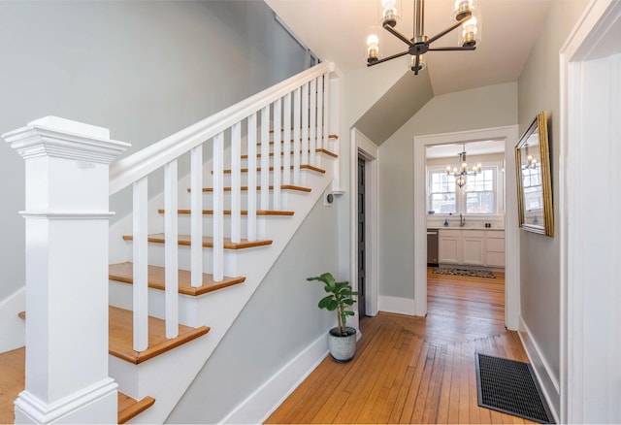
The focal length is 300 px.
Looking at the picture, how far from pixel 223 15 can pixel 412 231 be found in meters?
2.98

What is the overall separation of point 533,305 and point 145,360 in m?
2.77

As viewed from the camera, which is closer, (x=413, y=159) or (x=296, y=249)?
(x=296, y=249)

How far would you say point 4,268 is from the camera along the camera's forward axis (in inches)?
59.1

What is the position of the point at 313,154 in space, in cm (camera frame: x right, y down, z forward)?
(3, -47, 240)

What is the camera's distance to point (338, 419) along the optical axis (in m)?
1.75

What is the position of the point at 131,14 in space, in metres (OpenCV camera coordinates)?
(-1.20, -1.33, 1.99)

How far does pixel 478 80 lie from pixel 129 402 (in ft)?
12.1

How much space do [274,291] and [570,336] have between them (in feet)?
5.21

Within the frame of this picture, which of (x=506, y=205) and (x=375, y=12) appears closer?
(x=375, y=12)

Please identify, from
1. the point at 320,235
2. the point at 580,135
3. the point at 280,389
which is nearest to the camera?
the point at 580,135

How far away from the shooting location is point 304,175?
224cm

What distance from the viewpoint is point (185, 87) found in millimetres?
2387

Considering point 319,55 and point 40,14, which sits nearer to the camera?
point 40,14

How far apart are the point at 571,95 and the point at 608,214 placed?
611mm

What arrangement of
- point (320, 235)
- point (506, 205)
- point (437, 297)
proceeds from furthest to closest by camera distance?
1. point (437, 297)
2. point (506, 205)
3. point (320, 235)

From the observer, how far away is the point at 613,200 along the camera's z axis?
4.61ft

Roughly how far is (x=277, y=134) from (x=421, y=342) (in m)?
2.33

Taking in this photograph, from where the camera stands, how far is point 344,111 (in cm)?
278

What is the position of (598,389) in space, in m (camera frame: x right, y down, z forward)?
(1.39, 0.85, 1.43)

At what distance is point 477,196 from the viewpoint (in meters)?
7.16

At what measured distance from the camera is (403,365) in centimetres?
239

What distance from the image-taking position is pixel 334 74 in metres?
2.70
